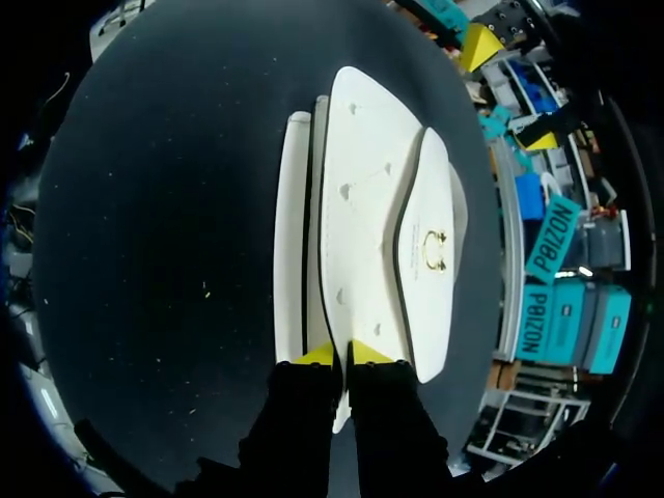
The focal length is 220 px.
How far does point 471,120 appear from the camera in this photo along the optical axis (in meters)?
0.376

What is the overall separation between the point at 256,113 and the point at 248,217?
0.252 feet

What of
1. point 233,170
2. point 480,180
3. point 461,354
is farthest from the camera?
point 480,180

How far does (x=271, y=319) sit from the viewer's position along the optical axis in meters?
0.129

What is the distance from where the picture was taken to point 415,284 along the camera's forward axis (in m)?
0.128

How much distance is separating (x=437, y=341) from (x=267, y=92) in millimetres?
231

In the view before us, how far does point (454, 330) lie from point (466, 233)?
140 mm

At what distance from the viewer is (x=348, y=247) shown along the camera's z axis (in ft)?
0.336

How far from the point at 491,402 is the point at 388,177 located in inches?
137.18

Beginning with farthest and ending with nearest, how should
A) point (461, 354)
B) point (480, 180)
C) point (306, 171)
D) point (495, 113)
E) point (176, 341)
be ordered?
point (495, 113) > point (480, 180) > point (461, 354) > point (306, 171) > point (176, 341)

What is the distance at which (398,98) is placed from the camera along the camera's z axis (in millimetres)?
212

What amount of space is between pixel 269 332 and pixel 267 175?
9.9 cm

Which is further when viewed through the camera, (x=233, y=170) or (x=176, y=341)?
(x=233, y=170)

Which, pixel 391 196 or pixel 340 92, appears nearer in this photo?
pixel 340 92

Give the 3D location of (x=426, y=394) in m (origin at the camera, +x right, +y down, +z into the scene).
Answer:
(0.109, 0.178, 0.233)

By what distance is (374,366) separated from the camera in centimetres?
7.7

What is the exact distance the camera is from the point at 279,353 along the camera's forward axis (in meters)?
0.130

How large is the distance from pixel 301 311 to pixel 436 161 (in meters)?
0.148

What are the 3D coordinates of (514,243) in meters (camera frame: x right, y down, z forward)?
(0.706, -0.062, 0.712)

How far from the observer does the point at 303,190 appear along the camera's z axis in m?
0.139

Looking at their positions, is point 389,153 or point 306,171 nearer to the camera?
point 389,153

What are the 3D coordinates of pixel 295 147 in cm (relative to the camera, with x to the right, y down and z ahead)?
(-3.4, -7.7, 13.8)

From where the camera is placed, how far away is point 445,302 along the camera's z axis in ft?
0.517
